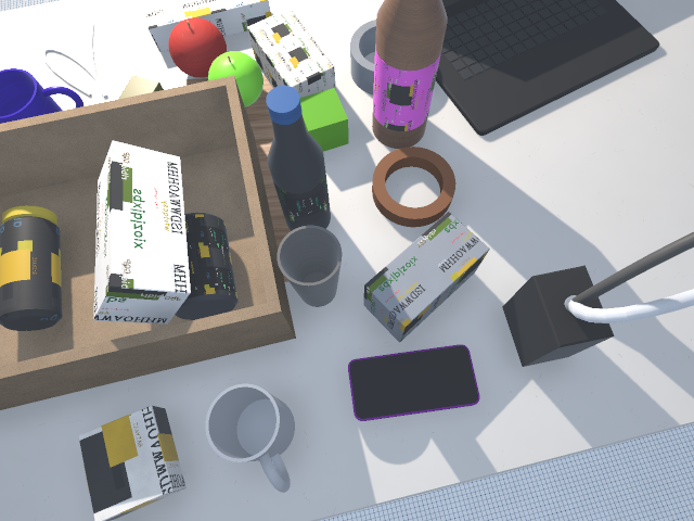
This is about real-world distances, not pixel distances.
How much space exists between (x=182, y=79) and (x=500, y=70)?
0.473 meters

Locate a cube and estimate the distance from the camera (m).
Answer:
(325, 118), 0.636 m

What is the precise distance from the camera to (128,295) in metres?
0.450

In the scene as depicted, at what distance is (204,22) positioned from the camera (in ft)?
2.243

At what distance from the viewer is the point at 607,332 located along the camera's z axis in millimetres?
466

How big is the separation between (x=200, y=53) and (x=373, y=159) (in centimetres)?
28.2

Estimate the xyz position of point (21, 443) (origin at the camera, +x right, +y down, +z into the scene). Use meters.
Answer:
(-0.368, 0.207, 0.551)

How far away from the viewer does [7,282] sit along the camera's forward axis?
55.0 cm

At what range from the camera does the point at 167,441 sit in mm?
528

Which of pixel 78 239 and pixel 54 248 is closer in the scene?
pixel 54 248

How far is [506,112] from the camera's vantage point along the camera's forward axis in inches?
27.04

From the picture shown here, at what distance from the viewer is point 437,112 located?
704 millimetres

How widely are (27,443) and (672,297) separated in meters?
0.675

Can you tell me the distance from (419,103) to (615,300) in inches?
13.39

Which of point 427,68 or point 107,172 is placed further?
point 427,68

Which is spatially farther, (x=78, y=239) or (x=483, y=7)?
(x=483, y=7)

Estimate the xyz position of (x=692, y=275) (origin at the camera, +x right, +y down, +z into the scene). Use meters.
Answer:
(0.429, 0.018, 0.605)

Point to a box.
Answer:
(423,276)

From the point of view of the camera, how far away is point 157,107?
1.919 ft
